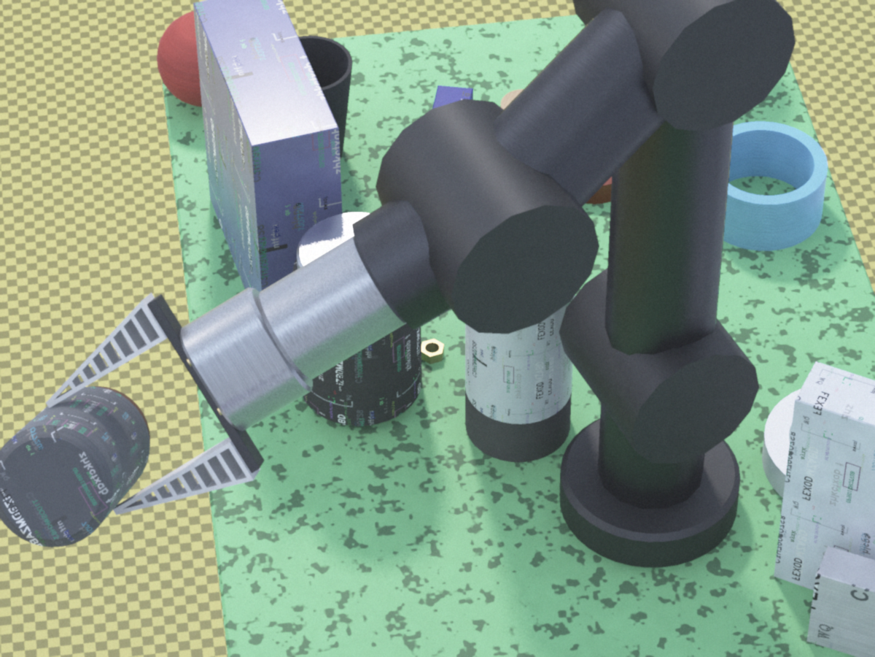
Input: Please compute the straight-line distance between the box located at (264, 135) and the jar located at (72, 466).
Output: roughly 0.42 metres
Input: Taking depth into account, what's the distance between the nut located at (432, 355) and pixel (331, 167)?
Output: 0.17 metres
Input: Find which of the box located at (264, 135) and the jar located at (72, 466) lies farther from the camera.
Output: The box, I'd say.
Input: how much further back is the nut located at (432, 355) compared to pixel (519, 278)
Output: Depth difference is 0.45 metres.
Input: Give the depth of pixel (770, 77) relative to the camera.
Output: The depth is 1.65 metres.
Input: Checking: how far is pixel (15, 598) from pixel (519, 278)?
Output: Roughly 1.35 metres.
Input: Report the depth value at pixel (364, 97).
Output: That's 2.28 metres.
